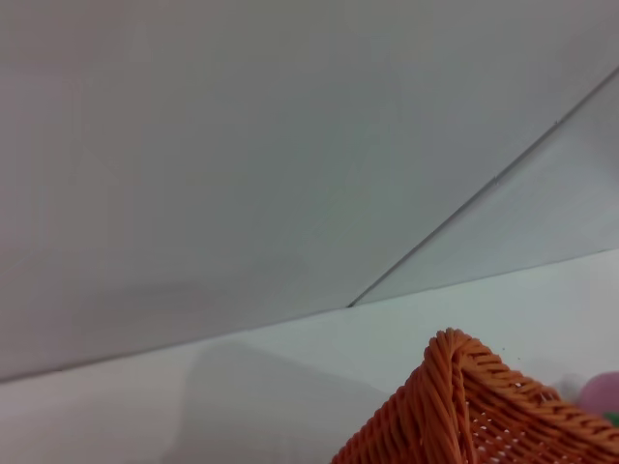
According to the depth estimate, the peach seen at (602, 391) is 48.5 centimeters from the camera.
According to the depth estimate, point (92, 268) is 22.3 centimeters from the camera.
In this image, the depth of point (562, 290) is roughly 58.0 centimeters.
